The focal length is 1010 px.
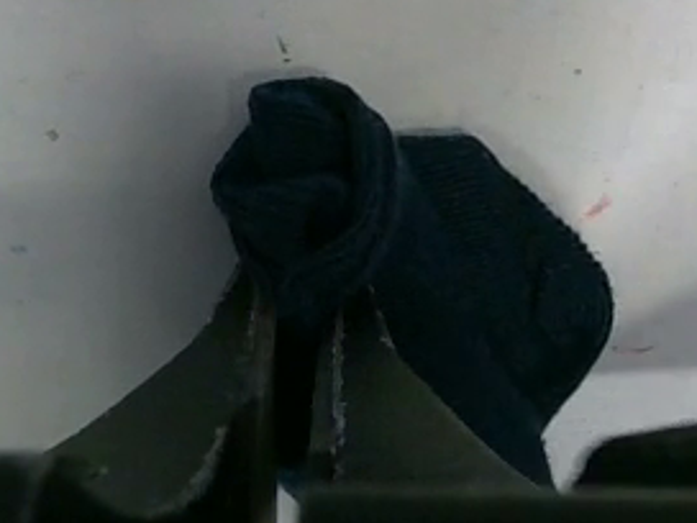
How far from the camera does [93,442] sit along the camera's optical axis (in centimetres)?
8.4

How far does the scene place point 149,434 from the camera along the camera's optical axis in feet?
0.280

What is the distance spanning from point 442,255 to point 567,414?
75 millimetres

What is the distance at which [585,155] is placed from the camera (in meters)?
0.187

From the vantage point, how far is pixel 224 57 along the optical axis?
0.143m

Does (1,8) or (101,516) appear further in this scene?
(1,8)

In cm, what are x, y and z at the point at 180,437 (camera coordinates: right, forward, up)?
(-1.4, 8.5, -1.4)

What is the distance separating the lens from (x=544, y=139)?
181mm

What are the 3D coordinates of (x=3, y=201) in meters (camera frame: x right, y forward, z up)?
(-0.047, 0.137, 0.008)

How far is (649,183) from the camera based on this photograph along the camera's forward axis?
0.199m

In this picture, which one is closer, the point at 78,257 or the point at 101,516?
the point at 101,516

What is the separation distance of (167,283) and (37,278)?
0.79 inches

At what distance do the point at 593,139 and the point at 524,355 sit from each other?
43mm

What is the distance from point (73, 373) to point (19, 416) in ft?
0.033

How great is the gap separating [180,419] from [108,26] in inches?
2.59

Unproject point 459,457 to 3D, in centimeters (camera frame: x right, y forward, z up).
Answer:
(0.9, 8.2, -1.5)

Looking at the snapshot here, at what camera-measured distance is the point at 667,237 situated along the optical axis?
0.210 meters

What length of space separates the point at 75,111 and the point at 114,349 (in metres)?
0.040

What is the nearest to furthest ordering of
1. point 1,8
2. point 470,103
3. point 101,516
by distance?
point 101,516 → point 1,8 → point 470,103

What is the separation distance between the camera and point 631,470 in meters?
0.178

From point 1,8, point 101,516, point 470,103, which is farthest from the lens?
point 470,103

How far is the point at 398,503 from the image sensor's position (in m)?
0.034
